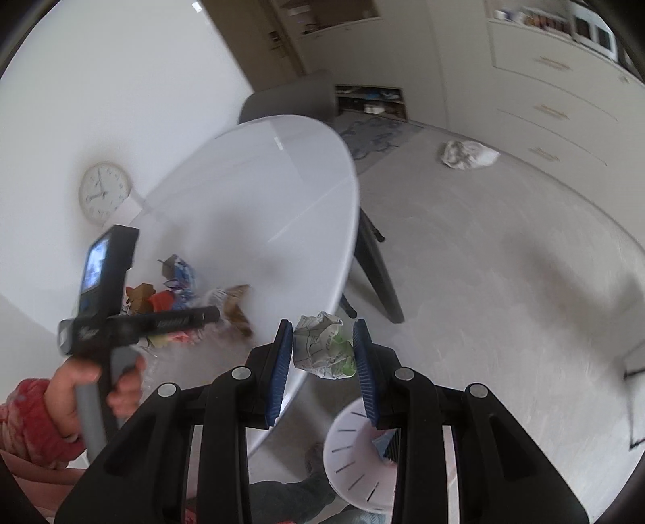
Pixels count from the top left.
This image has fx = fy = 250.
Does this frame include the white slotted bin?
yes

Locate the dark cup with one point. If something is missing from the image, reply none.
none

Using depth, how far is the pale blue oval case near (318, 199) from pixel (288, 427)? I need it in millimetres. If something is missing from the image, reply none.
none

